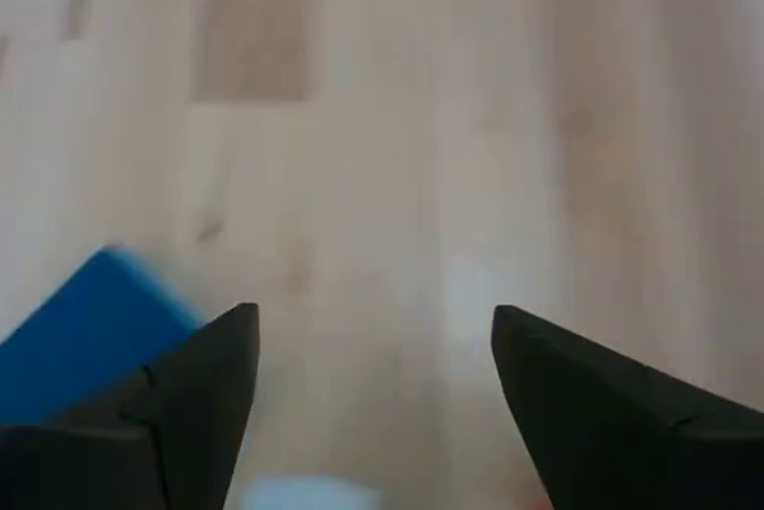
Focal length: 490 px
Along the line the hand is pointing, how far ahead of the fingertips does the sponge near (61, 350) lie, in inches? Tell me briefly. 1.7 inches along the approach axis.
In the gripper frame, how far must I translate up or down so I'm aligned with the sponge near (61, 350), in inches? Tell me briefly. A correction of 1.4 inches down.
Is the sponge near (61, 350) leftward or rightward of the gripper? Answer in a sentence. It's left for the sponge near (61, 350).
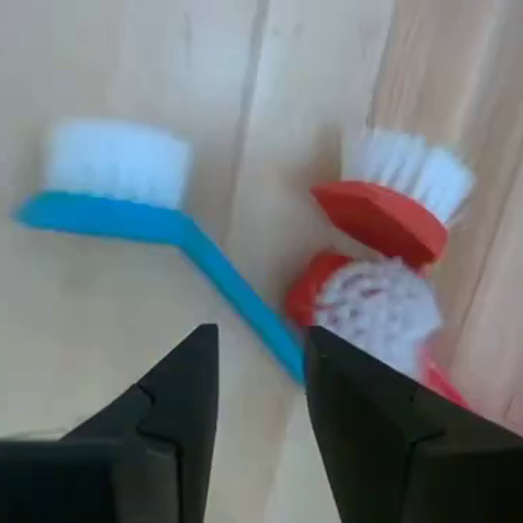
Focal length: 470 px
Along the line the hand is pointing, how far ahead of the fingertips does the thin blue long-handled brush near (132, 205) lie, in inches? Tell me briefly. 2.0 inches along the approach axis.
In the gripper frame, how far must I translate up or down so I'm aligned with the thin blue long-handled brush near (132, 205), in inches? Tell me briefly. A correction of 0.8 inches up.
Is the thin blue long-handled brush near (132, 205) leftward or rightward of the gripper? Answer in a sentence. It's left for the thin blue long-handled brush near (132, 205).
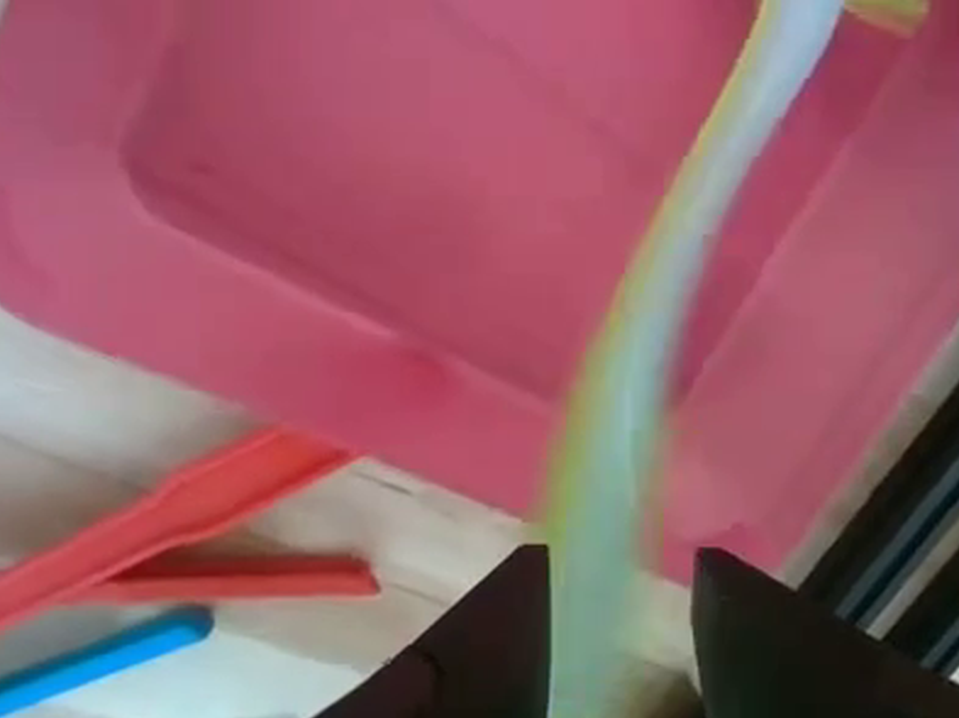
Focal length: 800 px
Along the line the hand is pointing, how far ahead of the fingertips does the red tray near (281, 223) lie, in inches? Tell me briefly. 4.2 inches along the approach axis.
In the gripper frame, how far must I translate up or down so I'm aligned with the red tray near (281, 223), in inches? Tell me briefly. A correction of 1.5 inches up.
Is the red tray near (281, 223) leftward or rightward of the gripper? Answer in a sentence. It's left for the red tray near (281, 223).
